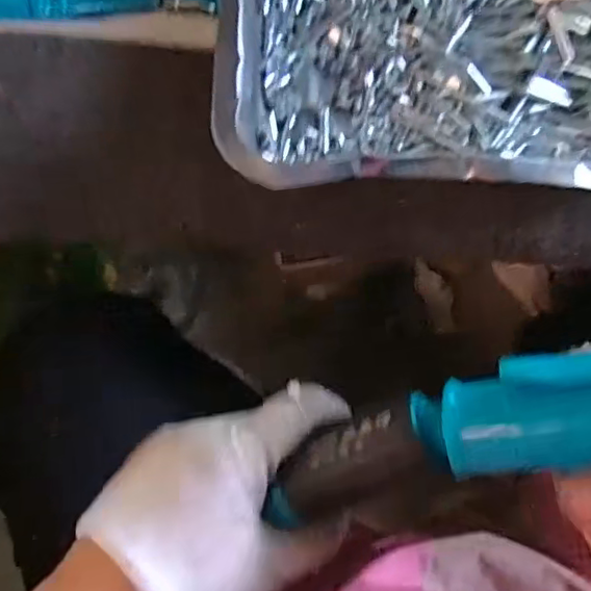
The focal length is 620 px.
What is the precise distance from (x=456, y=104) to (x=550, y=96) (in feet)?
0.163

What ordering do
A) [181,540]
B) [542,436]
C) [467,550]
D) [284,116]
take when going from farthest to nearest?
[467,550] → [284,116] → [181,540] → [542,436]

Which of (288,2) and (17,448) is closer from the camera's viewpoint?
(288,2)

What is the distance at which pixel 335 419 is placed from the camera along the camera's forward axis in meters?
0.257

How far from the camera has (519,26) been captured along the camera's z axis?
312 mm

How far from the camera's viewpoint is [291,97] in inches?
12.23

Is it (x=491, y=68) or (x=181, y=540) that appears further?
(x=491, y=68)

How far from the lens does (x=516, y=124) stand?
30.3 centimetres

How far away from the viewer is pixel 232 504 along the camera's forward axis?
0.236m

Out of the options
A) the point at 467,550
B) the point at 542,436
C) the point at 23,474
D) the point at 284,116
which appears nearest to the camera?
the point at 542,436

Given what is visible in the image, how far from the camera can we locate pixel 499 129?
0.990 feet

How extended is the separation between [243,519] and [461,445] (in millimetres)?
85

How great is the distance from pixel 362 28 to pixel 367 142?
2.66 inches

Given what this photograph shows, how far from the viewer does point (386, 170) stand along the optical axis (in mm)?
291

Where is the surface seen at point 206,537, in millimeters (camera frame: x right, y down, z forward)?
(-31, 86, 231)

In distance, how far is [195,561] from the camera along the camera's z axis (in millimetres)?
229

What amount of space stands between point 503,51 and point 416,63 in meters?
0.045

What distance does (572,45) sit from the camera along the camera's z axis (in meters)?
0.309

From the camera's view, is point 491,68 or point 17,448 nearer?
point 491,68

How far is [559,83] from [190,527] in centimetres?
27.0

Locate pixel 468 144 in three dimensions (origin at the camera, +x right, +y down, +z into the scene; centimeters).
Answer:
(8.5, -7.5, 29.8)

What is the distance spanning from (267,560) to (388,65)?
0.240 m

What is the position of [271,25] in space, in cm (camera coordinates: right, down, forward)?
(-1.3, -14.1, 31.8)
